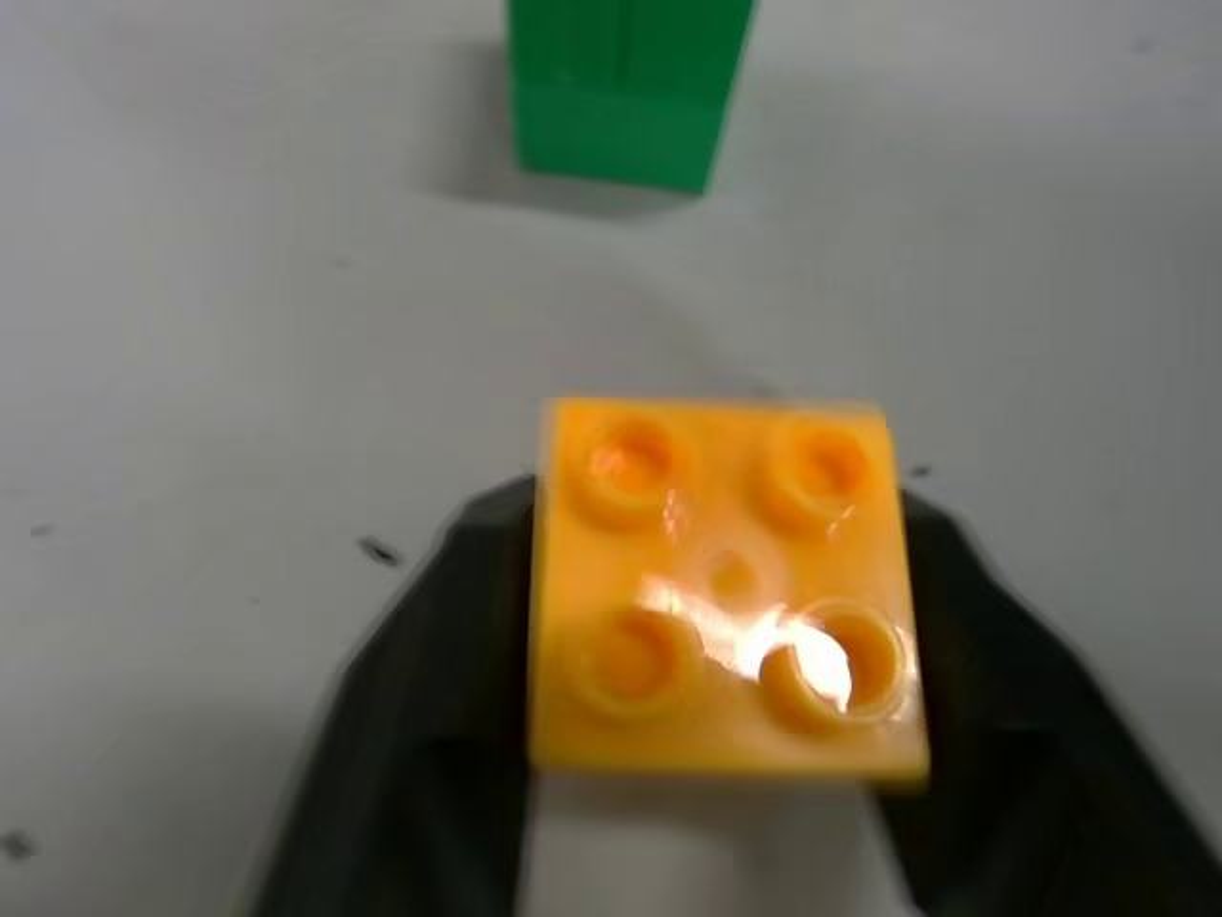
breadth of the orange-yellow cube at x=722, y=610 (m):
0.037
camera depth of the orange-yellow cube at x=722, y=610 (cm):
7.2
